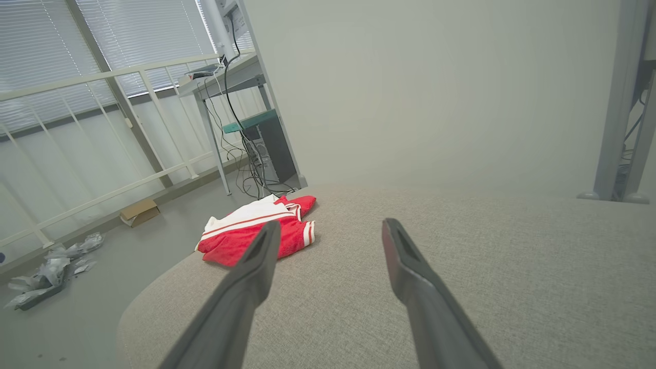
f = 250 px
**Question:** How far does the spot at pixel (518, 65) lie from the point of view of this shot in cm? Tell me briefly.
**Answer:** Roughly 48.9 cm.

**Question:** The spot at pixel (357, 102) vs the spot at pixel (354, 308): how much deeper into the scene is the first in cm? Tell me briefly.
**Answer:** By about 52.0 cm.

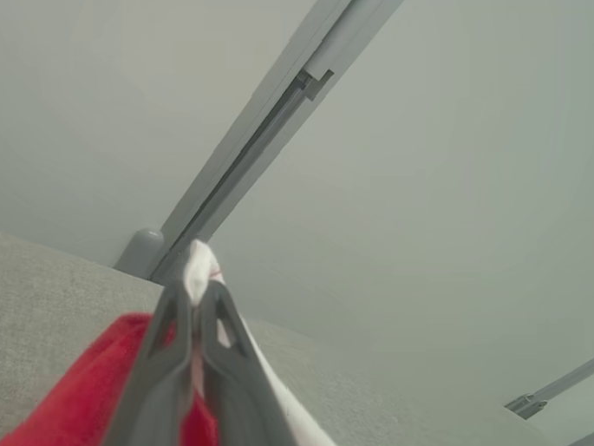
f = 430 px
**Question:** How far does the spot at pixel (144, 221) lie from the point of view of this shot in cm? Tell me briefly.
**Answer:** Roughly 49.4 cm.

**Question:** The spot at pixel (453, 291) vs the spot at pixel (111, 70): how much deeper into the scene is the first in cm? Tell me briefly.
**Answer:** By about 35.9 cm.

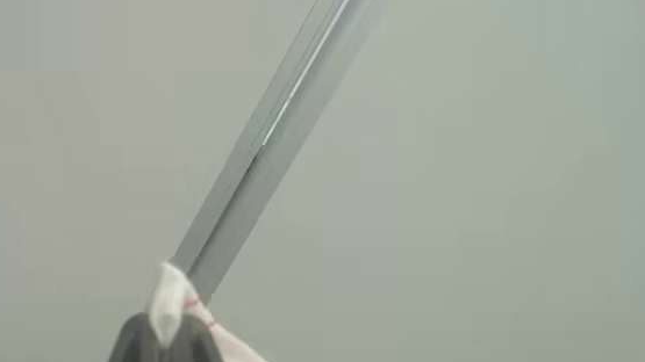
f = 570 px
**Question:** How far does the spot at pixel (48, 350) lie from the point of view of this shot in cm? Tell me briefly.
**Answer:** Roughly 57.7 cm.

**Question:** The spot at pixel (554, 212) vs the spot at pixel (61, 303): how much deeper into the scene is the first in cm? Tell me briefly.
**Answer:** By about 33.6 cm.

